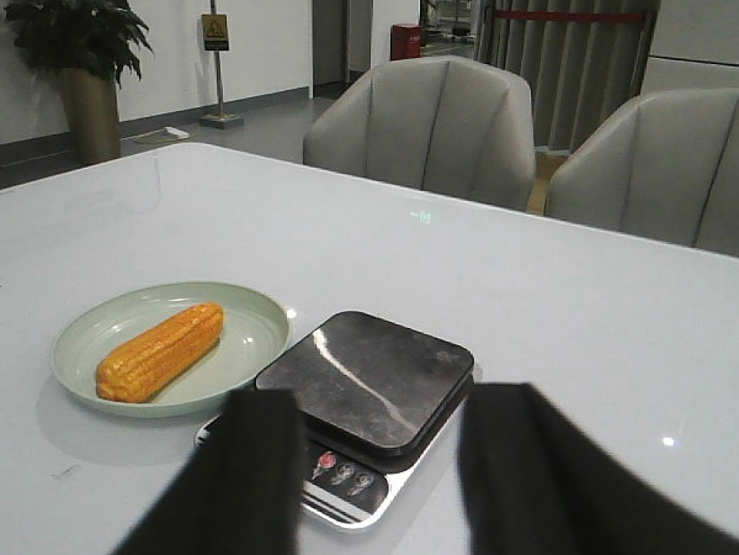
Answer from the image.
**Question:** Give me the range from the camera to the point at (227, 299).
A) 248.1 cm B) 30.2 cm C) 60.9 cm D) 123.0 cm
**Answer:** C) 60.9 cm

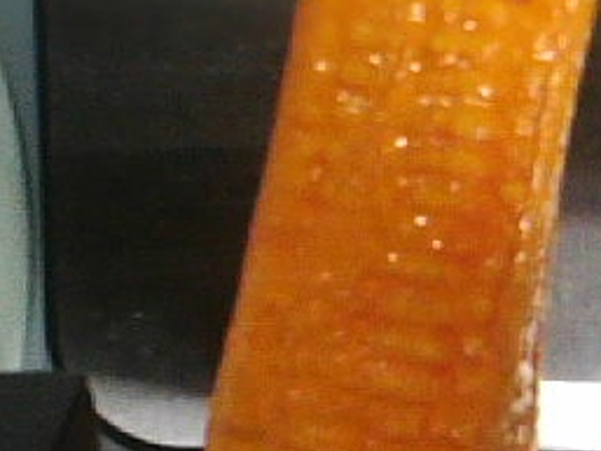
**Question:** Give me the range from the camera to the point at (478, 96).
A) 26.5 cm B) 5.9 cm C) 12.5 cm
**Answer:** C) 12.5 cm

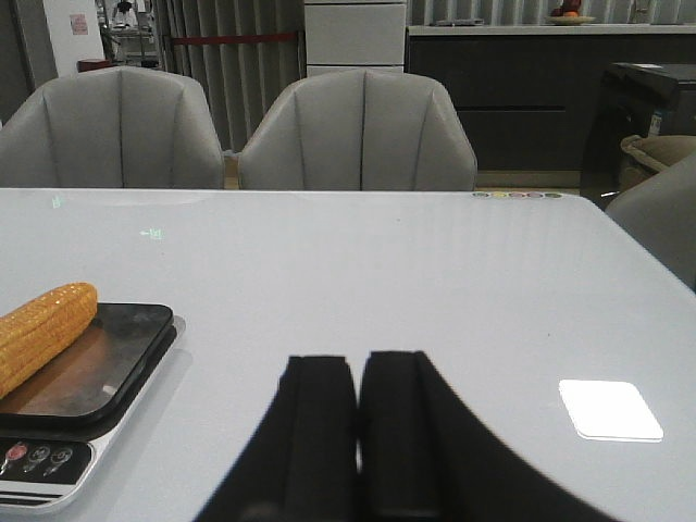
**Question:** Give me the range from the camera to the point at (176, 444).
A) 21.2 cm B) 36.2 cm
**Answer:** B) 36.2 cm

